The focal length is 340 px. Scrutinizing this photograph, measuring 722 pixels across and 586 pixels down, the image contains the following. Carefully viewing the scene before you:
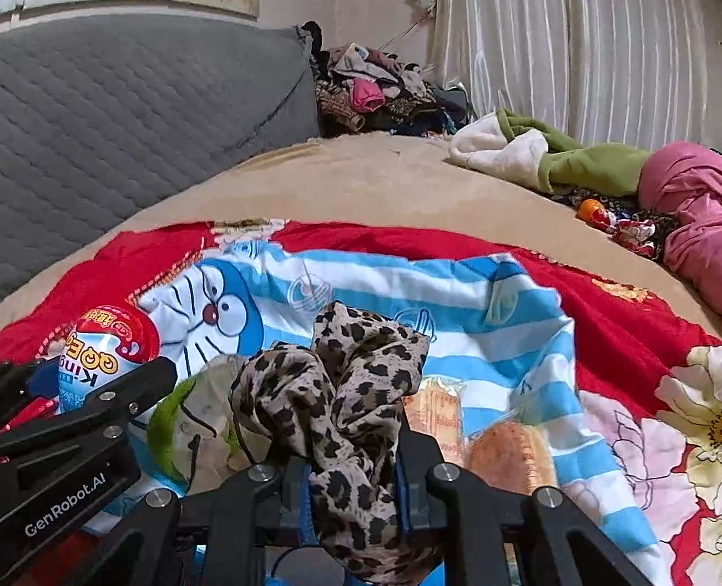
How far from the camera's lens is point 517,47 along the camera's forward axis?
5.397ft

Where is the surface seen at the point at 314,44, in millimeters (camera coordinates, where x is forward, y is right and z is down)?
(1433, -235, -1322)

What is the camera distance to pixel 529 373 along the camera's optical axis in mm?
198

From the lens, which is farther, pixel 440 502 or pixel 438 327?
pixel 438 327

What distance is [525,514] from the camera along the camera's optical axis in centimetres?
6.1

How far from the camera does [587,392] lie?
0.202 m

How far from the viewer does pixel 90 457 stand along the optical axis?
2.55 inches

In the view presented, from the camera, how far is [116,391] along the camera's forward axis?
106 millimetres

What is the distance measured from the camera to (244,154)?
1006 millimetres

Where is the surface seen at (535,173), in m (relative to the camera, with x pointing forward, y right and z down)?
(0.683, 0.402, -0.283)

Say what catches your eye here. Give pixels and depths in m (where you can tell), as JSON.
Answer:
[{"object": "clear green-edged packet", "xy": [191, 414]}, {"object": "leopard-print scrunchie", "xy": [341, 403], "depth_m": 0.091}]

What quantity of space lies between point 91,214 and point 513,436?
791 millimetres

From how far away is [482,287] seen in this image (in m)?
0.247

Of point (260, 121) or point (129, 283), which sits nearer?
point (129, 283)

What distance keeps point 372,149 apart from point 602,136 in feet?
6.316

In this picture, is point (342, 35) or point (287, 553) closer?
point (287, 553)

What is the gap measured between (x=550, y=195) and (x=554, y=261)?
42.2 cm

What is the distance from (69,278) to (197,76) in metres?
0.759
